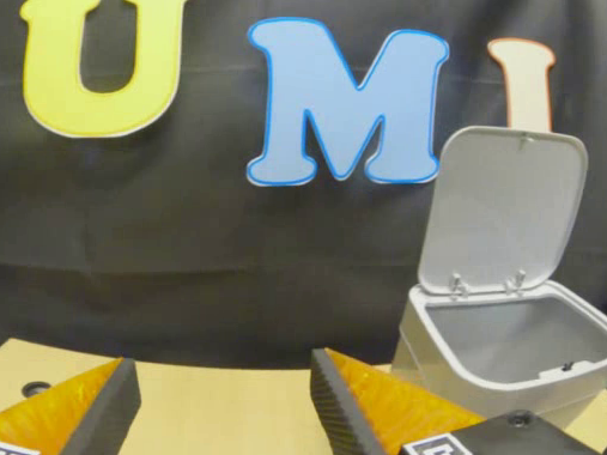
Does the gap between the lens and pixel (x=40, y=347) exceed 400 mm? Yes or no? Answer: yes
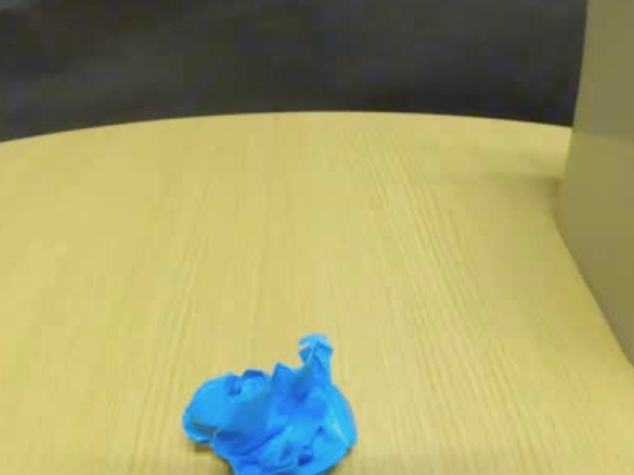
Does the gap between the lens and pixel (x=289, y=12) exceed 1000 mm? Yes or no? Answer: no
